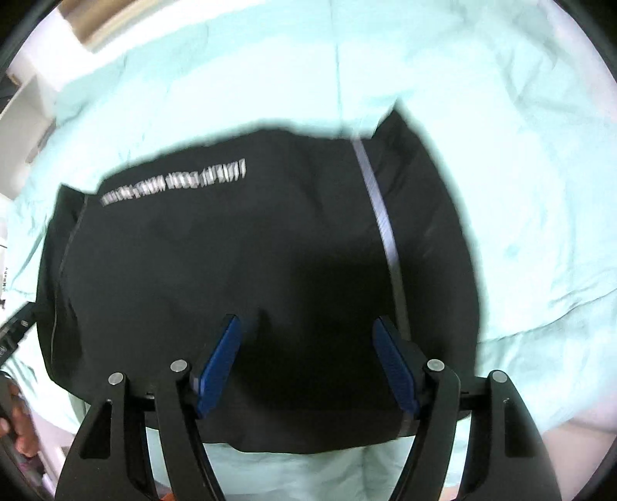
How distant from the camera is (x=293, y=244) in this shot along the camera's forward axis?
169 mm

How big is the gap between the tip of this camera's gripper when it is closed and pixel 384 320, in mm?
43

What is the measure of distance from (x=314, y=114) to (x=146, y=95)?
49.8 cm

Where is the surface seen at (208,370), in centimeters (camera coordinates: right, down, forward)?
(-3.5, 3.8, 7.3)

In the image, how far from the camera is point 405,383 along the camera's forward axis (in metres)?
0.071

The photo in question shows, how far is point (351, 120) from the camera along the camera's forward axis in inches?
11.30

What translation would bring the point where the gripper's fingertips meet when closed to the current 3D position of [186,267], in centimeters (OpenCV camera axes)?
(-9.6, -3.2, 4.1)

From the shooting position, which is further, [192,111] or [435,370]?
[192,111]

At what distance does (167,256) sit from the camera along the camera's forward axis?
176 mm

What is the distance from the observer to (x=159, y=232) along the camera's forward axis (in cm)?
18.6

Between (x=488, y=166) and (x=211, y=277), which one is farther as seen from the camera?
(x=488, y=166)

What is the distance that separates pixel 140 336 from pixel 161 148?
1.038ft

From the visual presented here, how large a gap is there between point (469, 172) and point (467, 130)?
0.299 feet

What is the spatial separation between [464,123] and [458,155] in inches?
3.15

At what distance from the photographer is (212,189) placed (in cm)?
19.3

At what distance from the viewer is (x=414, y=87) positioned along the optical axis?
30.9 centimetres

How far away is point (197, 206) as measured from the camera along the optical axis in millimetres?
190

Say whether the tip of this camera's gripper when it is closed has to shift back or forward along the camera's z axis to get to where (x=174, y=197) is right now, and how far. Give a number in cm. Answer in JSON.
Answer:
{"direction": "forward", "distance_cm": 6.5}

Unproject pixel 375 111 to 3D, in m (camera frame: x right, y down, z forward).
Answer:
(0.100, -0.221, 0.290)

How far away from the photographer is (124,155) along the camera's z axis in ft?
1.071

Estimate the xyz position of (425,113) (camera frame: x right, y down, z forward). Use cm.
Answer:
(18.7, -23.5, 28.9)

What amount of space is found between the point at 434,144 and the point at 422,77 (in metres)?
0.195

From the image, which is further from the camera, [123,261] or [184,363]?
[123,261]

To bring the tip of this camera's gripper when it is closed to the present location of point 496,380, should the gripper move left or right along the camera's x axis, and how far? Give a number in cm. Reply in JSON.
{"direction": "right", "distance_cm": 6.8}

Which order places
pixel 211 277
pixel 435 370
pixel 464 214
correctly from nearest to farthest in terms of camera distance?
1. pixel 435 370
2. pixel 211 277
3. pixel 464 214

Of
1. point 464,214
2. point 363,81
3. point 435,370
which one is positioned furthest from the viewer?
point 363,81

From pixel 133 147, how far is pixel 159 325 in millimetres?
391
